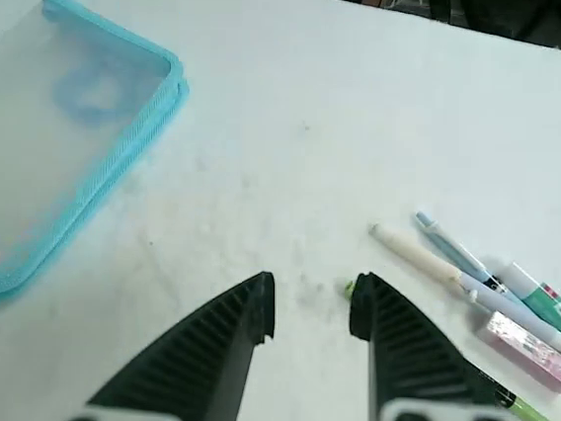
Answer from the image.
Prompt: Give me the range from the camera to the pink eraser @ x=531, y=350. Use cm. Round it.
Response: 27 cm

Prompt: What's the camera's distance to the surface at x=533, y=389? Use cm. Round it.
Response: 27 cm

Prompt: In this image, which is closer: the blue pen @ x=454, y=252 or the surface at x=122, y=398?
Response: The surface at x=122, y=398

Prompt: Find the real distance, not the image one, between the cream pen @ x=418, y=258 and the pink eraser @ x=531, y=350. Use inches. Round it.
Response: 3 in

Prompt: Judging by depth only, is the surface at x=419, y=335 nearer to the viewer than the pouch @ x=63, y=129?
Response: Yes

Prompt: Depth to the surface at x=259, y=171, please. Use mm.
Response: 329 mm

